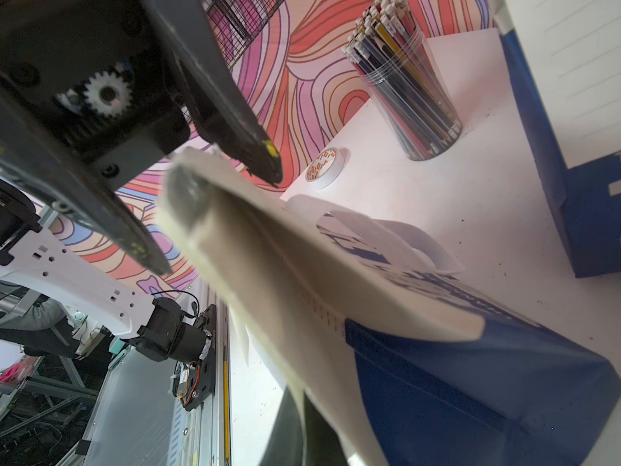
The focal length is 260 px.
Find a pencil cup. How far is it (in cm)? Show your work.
Position in the image: (411, 99)
Edge pixels: (389, 52), (446, 149)
Size in the image = √((446 - 389)² + (149 - 52)²) = 113 px
Physical size ≈ 15.1 cm
Distance = focal length · physical size / size in the image = 260 · 15.1 / 113 = 34.7 cm
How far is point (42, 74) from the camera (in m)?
0.096
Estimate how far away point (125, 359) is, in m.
0.833
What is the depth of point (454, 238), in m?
0.300
